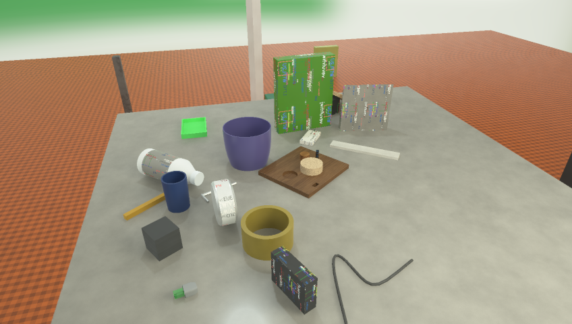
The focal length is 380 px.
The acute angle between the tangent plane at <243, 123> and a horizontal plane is 89 degrees.
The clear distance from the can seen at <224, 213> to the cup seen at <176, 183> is 50 mm.
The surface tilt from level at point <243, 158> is 82 degrees.
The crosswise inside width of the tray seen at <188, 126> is 63 mm.
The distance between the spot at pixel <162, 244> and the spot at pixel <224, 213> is 116 mm.
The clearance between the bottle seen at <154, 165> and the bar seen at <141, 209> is 13 mm.
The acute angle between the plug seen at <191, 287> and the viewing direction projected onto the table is 64 degrees.
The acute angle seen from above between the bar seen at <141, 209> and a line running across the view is 51 degrees.
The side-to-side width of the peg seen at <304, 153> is 24 mm.
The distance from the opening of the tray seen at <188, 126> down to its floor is 11 mm.
